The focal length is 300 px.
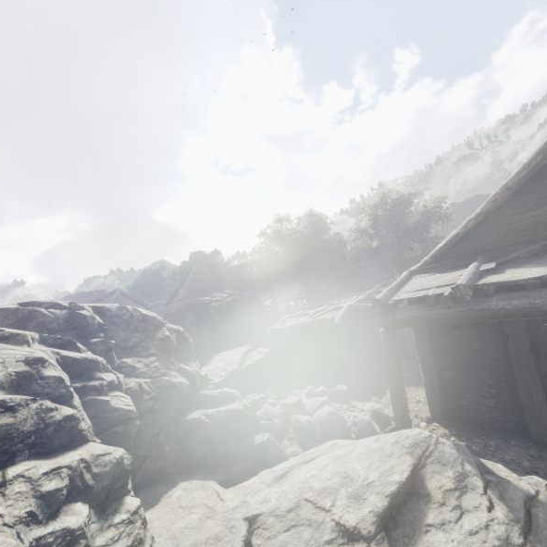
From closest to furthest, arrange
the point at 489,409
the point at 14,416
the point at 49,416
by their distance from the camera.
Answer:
the point at 14,416, the point at 49,416, the point at 489,409

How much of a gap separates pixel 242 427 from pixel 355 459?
3.69 m

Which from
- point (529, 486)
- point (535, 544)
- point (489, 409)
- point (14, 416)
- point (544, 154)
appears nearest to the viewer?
point (14, 416)

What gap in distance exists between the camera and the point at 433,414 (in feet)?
31.5

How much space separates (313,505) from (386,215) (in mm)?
25493

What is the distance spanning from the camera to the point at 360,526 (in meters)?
4.60

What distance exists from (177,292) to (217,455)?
20.6 metres

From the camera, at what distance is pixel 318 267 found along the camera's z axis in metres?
31.2

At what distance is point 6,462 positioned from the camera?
2225 mm

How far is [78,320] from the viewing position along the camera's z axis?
6145 millimetres

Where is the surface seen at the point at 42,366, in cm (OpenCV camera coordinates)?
(-252, 101, 316)

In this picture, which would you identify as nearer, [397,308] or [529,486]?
[529,486]

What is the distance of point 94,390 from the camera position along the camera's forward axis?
435cm

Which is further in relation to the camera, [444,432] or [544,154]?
[444,432]

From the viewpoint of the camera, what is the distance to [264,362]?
17101 millimetres

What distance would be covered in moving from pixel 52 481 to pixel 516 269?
8854 millimetres

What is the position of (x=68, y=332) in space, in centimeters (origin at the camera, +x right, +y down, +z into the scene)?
(-415, 121, 592)

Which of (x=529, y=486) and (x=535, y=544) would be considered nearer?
(x=535, y=544)

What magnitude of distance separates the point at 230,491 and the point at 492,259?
874 cm

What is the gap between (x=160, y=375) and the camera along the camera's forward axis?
274 inches

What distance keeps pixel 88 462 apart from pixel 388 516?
15.5ft

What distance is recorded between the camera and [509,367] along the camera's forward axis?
26.6 ft

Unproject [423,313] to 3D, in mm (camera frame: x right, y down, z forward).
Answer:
(3820, 1035, 7575)
